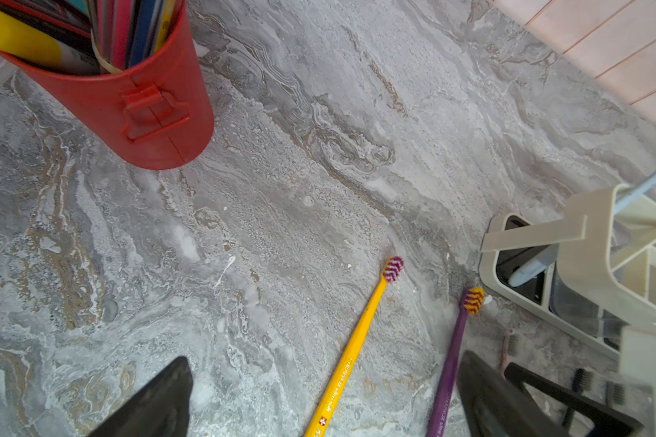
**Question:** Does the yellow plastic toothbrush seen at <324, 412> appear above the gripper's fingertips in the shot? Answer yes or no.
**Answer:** No

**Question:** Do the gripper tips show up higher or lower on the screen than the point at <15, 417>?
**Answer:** Higher

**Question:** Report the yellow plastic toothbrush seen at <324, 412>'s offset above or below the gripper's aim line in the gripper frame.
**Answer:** Down 14.7 centimeters

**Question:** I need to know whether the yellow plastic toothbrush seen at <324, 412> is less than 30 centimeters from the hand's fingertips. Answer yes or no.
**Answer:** Yes

